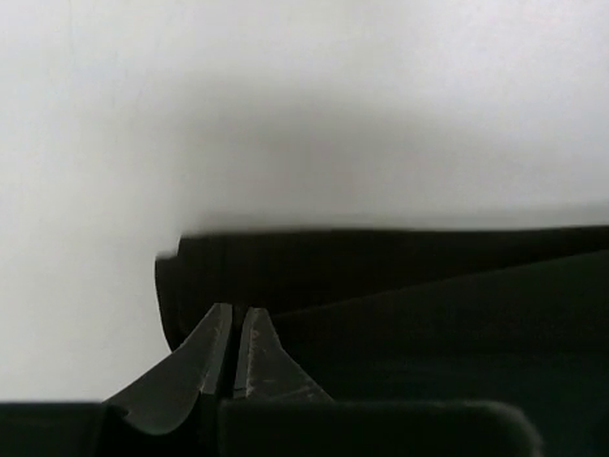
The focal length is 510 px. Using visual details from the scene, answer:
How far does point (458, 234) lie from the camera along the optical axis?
0.205 metres

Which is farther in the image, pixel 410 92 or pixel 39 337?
pixel 39 337

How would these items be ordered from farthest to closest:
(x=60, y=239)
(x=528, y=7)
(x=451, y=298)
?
(x=60, y=239)
(x=451, y=298)
(x=528, y=7)

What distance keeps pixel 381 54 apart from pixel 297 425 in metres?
0.170

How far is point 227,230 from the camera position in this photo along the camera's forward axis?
0.713 ft

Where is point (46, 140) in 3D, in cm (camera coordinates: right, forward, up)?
(-11.0, 21.1, 3.8)

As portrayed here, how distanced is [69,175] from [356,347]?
0.142 metres

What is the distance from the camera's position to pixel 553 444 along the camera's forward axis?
0.216 meters

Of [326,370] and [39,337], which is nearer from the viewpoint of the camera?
[326,370]

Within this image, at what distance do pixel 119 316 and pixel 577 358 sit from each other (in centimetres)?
19.8

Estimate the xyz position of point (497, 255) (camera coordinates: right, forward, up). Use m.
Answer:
(0.075, 0.205, -0.011)

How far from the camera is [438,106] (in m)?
0.188

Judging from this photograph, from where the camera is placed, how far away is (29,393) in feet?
0.888

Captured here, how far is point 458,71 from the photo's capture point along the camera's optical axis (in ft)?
0.600

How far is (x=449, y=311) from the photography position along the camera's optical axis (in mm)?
198

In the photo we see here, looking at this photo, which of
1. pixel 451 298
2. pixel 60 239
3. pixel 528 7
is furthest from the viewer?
pixel 60 239

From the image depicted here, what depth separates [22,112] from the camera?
8.18 inches

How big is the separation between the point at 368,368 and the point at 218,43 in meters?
0.138

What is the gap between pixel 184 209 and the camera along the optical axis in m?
0.216

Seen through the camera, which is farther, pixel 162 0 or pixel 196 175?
pixel 196 175

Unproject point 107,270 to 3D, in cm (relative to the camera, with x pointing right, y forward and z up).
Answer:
(-9.3, 23.3, -2.0)

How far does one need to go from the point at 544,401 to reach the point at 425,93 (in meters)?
0.129

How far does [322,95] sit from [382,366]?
10.8 centimetres
